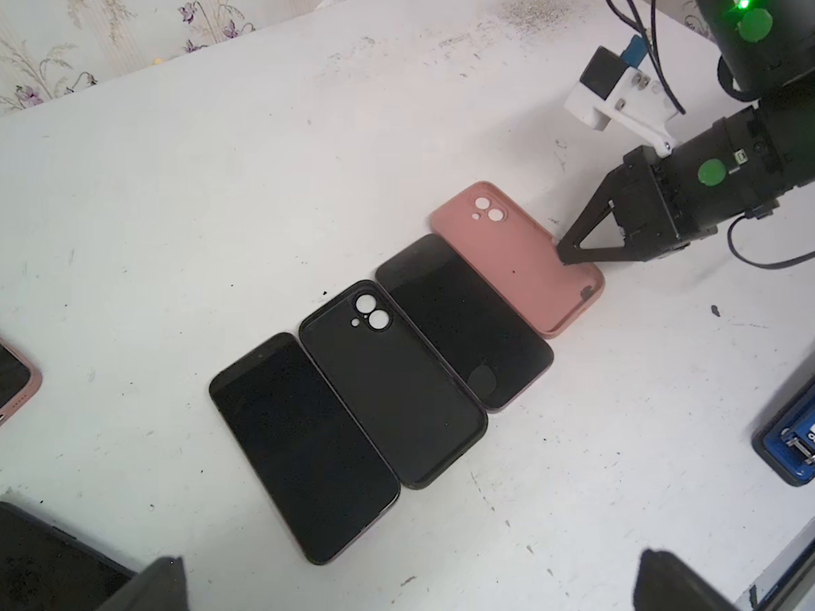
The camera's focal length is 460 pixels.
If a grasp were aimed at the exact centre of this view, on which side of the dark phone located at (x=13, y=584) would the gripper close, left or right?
Right.
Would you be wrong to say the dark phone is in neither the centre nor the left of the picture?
Yes.
